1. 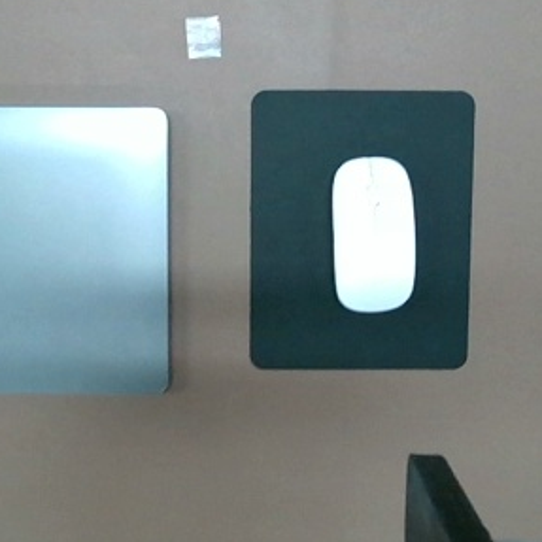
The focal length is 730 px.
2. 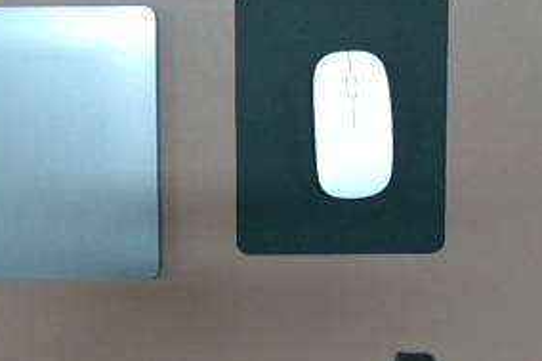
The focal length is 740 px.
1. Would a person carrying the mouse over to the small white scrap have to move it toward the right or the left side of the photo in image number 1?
left
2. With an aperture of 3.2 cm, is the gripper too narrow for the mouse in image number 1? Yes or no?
yes
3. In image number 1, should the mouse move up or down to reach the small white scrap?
up
